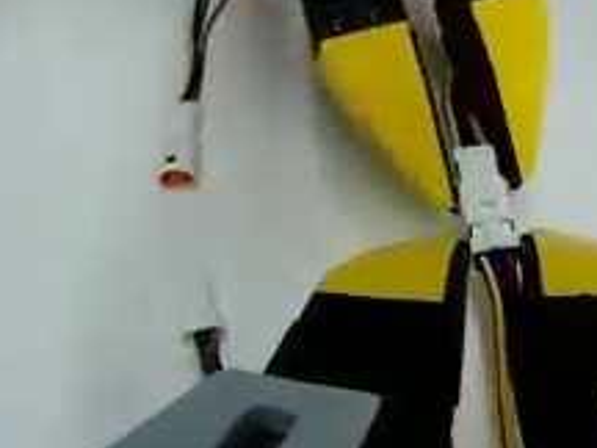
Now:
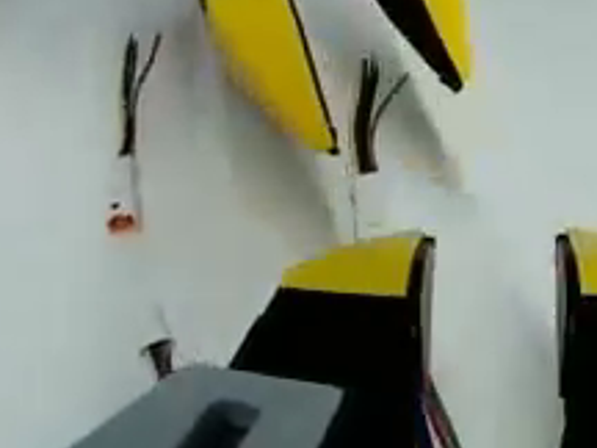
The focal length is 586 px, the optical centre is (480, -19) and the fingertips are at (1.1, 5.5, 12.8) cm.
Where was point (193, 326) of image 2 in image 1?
[247, 297]
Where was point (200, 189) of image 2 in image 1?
[273, 149]
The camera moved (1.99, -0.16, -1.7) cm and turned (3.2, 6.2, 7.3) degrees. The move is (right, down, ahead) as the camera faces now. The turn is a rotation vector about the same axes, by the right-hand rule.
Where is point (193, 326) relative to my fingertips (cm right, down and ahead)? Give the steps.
In image 1: (247, 297)
Lens distortion: too large to triangulate
Depth by eye ≈ 12.4 cm
Right of the camera ≈ -7.8 cm
Down from the camera ≈ 9.3 cm
From the fingertips = (right, down, depth) − fingertips = (-7.8, 9.3, 12.4) − (1.1, 5.5, 12.8) = (-8.9, 3.8, -0.4) cm
Between the fingers? no
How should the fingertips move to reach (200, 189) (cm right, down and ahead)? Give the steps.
In image 1: (273, 149)
Lens distortion: too large to triangulate
Depth by eye ≈ 16.6 cm
Right of the camera ≈ -9.1 cm
Down from the camera ≈ 6.7 cm
From the fingertips = (right, down, depth) − fingertips = (-9.1, 6.7, 16.6) − (1.1, 5.5, 12.8) = (-10.2, 1.2, 3.8) cm
Between the fingers? no
